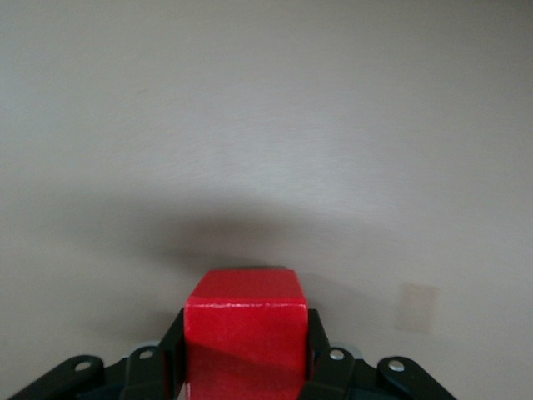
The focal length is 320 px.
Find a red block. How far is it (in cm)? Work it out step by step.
Position in the image: (245, 316)
Opposite edges: (185, 334), (306, 334)
Span in the image = 306 - 185 = 121 px
Physical span ≈ 4.8 cm
Depth = focal length · physical span / span in the image = 320 · 4.8 / 121 = 12.7 cm
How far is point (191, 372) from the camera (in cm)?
12.6
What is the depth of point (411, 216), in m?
0.19
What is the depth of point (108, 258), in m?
0.18
